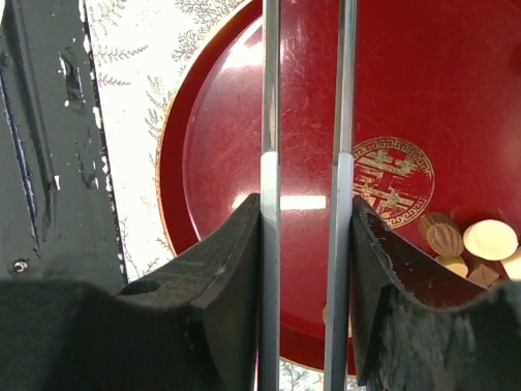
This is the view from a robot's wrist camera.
> Is the red plate at column 446, row 29 to be moved right or left in the image to line up with the gripper, which stays still?
(A) right (B) left
B
> is the gold-brown emblem farther than 0.1 m from the gripper fingertips, measured straight-line?
(A) No (B) Yes
B
> Looking at the picture, is the red plate at column 446, row 29 down or up from the gold-brown emblem? Just say which.
(A) up (B) down
A
> Say the robot moves its gripper 0.07 m forward in the direction it's pointing. Would the fingertips end up past where they'd be level with the red plate at column 446, row 29?
(A) Yes (B) No
B
